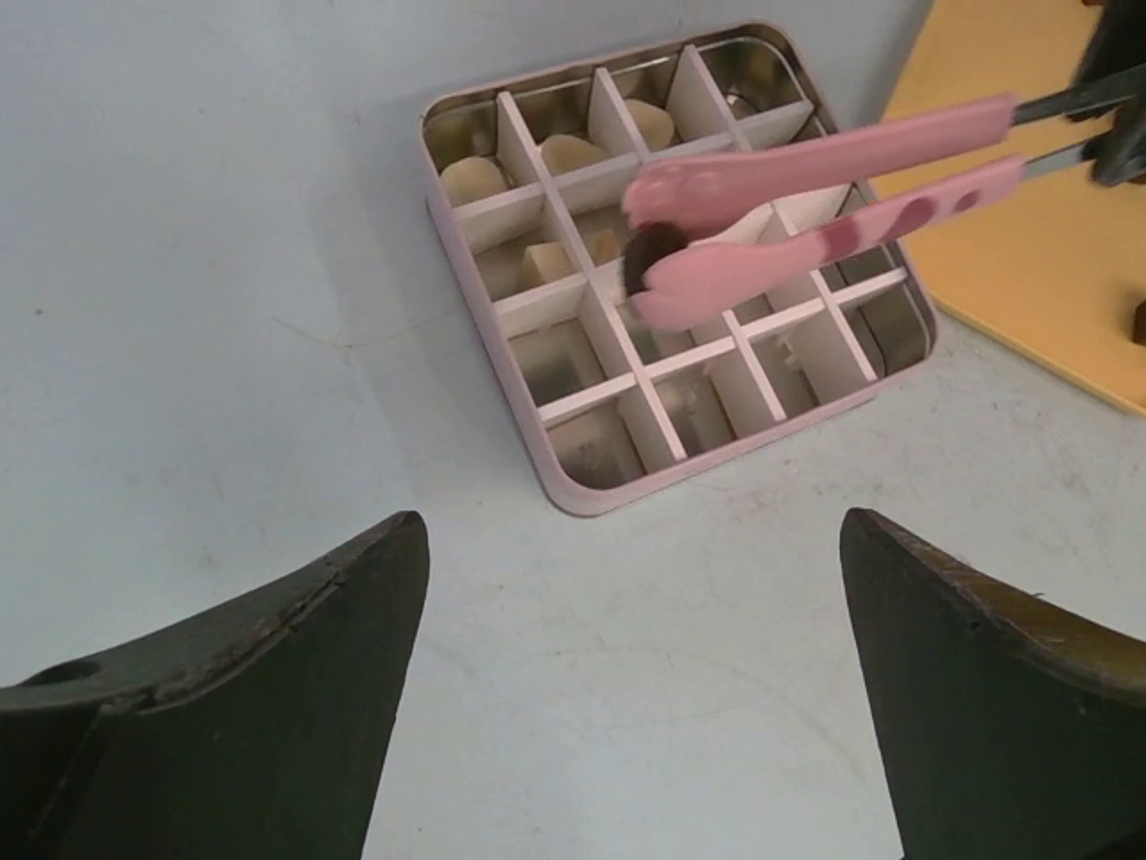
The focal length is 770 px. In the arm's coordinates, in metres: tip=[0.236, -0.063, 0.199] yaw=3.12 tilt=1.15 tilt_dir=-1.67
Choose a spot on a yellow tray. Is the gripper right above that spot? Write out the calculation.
Yellow tray: pixel (1043, 267)
Spot straight below the gripper: (564, 587)
Gap right in the picture: about 0.260 m
Gap up in the picture: about 0.175 m
Picture right, in the arm's axes = (cos(yaw), sin(yaw)) = (cos(3.12), sin(3.12)) = (-1.000, 0.022)
Picture up, in the arm's axes = (-sin(yaw), cos(yaw)) = (-0.022, -1.000)
Move = gap right * picture right + gap up * picture up = 0.260 * (-1.000, 0.022) + 0.175 * (-0.022, -1.000) = (-0.264, -0.169) m
Goal = tip + move = (0.236, -0.063) + (-0.264, -0.169) = (-0.028, -0.232) m
Distance to move = sqrt((-0.264)^2 + (-0.169)^2) = 0.313 m
Lined up (within 0.02 m)? 0.313 >= 0.02, so no
